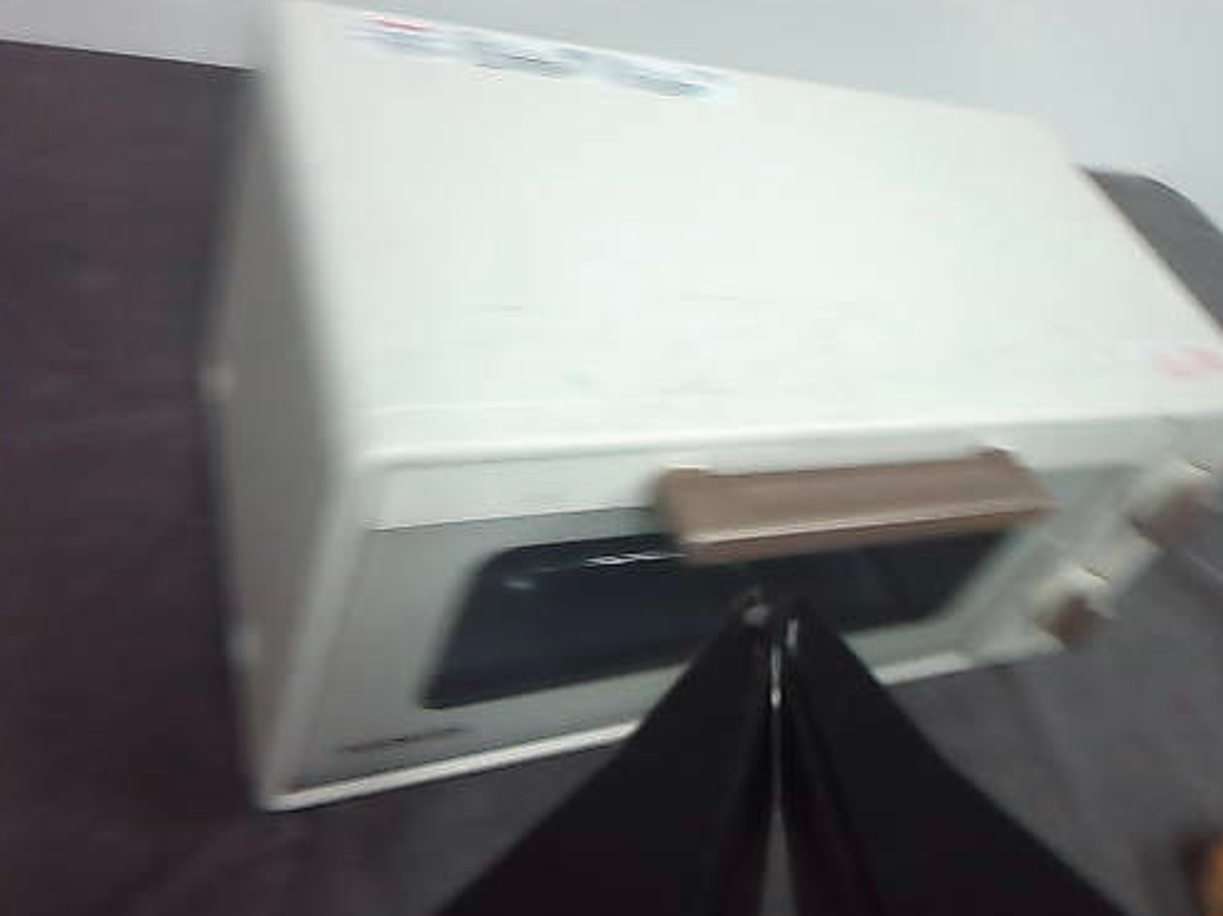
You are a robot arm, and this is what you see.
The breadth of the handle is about 1.0 in.
